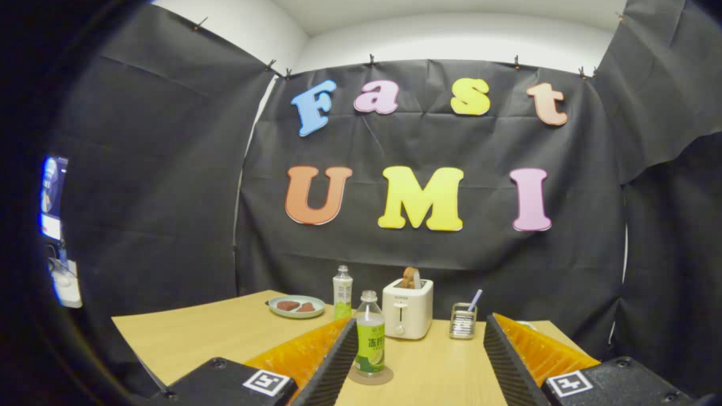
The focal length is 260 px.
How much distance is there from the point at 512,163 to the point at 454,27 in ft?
4.124

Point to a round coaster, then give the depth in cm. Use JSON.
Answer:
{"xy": [377, 380], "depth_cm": 38.2}

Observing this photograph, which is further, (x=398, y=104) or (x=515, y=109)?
(x=398, y=104)

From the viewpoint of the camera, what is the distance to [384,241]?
98.6cm

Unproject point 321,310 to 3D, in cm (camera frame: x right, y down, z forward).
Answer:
(-15.2, 40.4, 79.0)

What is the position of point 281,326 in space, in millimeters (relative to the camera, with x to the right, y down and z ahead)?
(-258, 400, 649)

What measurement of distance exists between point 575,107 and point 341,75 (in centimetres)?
122.9

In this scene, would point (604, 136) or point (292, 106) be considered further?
point (292, 106)

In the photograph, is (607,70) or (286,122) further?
(286,122)

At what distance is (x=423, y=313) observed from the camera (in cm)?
62.0

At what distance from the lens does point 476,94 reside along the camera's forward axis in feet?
3.294

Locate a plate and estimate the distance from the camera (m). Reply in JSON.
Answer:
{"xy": [296, 306], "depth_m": 0.820}

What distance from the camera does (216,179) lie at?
112.7cm

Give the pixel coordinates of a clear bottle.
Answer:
(370, 340)

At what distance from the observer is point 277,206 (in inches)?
46.07

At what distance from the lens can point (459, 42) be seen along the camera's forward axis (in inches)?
46.65

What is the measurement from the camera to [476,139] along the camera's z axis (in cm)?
96.3

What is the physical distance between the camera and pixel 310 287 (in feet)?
3.359

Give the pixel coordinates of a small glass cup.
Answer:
(462, 321)

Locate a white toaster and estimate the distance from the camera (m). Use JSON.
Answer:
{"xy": [407, 309], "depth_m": 0.618}

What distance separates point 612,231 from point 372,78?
140.1 centimetres

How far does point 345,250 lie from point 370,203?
0.787 feet
